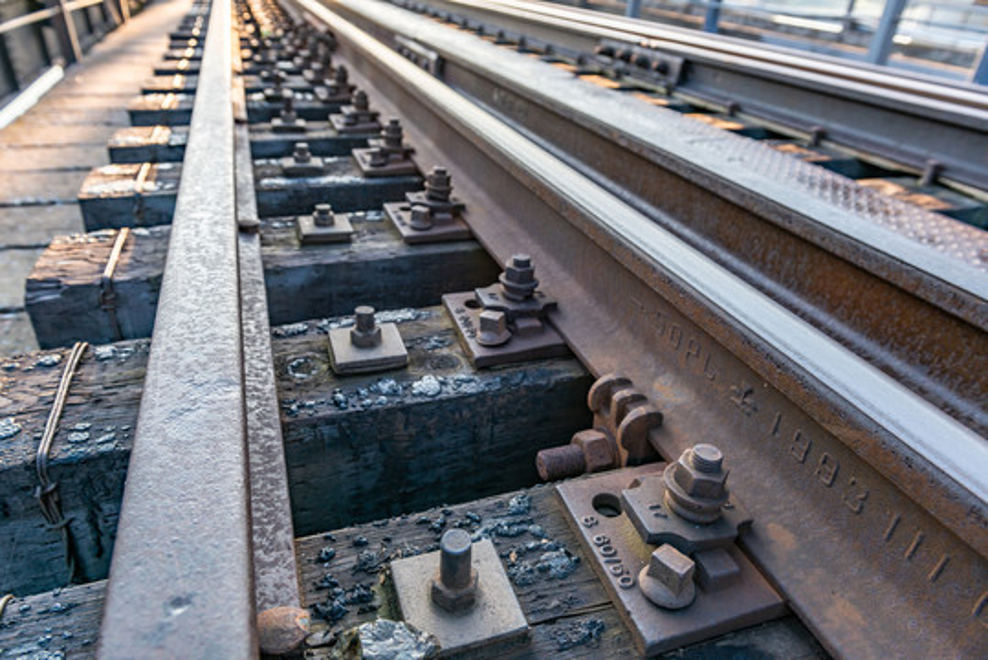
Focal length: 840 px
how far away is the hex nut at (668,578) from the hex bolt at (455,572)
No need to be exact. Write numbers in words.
Nineteen centimetres
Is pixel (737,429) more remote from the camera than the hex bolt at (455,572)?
Yes
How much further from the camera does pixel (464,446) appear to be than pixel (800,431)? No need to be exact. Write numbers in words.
Twenty-one centimetres
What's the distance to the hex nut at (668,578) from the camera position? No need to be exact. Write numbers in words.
Seventy-three centimetres
